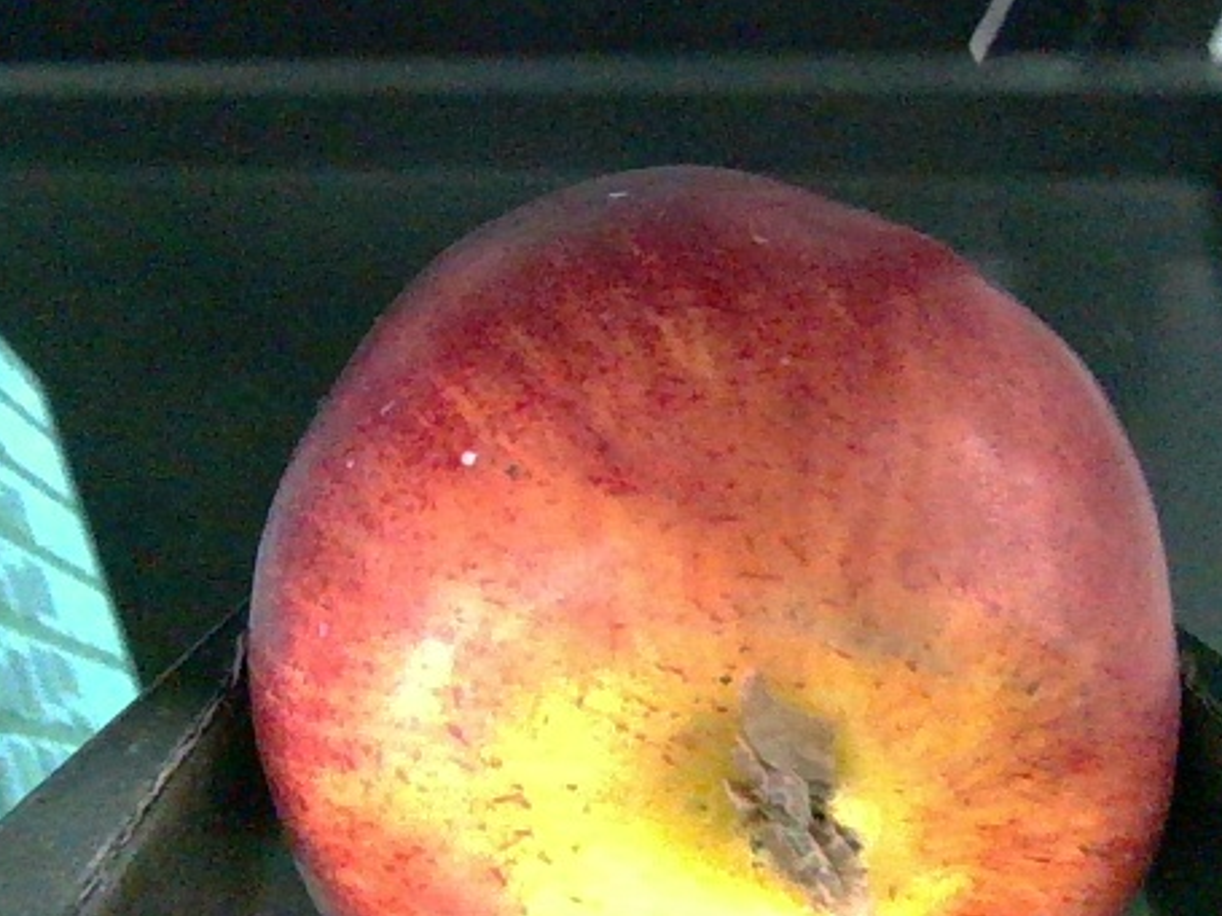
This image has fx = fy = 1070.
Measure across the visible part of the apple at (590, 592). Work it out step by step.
Actual size ~ 6.4 cm
Edges: (253, 592), (1166, 592)
Apparent size = 1166 - 253 = 913 px
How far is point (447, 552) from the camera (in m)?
0.065
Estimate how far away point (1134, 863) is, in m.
0.073
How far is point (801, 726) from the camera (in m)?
0.063
